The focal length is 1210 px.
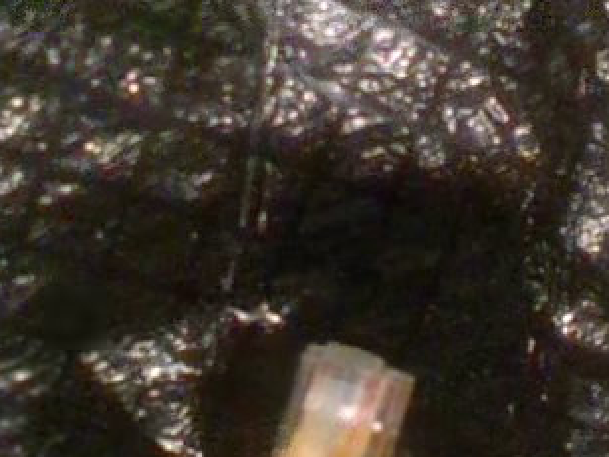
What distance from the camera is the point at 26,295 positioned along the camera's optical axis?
0.426 feet

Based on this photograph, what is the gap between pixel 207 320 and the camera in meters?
0.13

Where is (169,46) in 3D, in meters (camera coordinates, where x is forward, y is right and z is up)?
(0.125, -0.013, 0.018)

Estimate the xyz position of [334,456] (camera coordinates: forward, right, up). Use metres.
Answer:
(0.125, 0.003, -0.024)

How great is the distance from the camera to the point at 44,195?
5.01 inches

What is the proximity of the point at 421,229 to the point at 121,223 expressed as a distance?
1.29 inches

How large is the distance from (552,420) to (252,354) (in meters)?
0.04

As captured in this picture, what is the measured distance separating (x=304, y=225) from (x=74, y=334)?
28 mm

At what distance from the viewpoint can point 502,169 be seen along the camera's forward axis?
135 millimetres

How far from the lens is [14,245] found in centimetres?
12.8

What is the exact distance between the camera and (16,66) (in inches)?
4.84

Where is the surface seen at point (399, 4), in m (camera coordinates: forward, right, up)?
(0.127, 0.010, 0.023)

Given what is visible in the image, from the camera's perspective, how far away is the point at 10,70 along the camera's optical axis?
0.12 meters

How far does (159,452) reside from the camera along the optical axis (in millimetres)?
138

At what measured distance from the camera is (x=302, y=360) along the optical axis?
0.428 feet

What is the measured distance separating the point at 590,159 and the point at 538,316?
1.9 cm

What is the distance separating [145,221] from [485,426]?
0.158 ft

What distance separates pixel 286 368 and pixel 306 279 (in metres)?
0.01
